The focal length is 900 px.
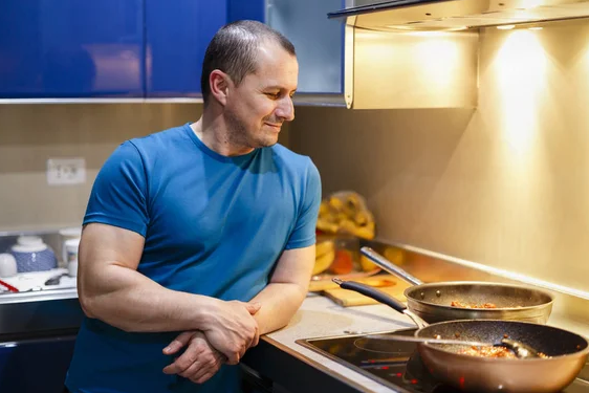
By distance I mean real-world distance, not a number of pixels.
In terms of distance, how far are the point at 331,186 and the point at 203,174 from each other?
1242mm

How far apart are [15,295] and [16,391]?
256 mm

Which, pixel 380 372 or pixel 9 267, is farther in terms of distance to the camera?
pixel 9 267

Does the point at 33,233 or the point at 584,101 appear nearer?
the point at 584,101

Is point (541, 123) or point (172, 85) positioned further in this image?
point (172, 85)

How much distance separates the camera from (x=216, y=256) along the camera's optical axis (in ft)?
6.38

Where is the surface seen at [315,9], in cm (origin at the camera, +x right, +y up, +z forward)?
(6, 48, 234)

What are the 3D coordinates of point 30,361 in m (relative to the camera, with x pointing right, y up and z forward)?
(-0.70, -0.44, 2.42)

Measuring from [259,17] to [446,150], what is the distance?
66 centimetres

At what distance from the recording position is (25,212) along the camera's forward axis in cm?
298

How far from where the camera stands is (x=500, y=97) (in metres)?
2.29

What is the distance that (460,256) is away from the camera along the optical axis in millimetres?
2482

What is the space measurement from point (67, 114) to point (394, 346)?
5.16ft

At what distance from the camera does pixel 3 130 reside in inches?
115

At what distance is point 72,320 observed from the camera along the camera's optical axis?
245 centimetres

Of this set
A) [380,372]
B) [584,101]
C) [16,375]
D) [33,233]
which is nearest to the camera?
[380,372]

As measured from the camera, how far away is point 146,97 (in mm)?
2701

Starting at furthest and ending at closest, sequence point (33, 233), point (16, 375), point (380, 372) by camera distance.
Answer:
1. point (33, 233)
2. point (16, 375)
3. point (380, 372)

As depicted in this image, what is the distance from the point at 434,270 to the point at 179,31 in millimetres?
1030

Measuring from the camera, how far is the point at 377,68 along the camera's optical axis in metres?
2.23

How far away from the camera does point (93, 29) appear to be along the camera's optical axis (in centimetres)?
260

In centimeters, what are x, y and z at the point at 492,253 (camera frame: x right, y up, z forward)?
(51, -15, 235)

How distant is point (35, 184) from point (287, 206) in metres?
1.29
